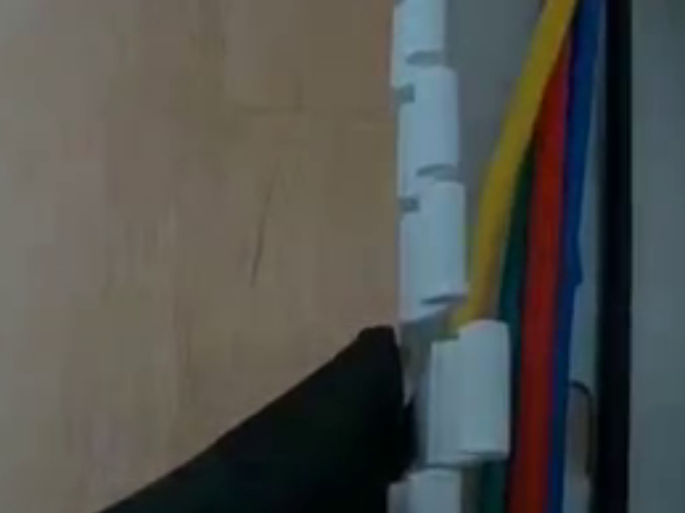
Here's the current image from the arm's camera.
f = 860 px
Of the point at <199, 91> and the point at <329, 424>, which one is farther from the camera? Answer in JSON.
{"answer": "point at <199, 91>"}
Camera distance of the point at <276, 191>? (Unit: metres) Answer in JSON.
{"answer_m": 0.135}
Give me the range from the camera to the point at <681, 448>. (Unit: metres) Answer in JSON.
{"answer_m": 0.109}
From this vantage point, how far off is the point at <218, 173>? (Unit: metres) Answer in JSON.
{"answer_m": 0.137}
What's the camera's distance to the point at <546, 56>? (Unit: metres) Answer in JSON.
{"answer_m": 0.116}
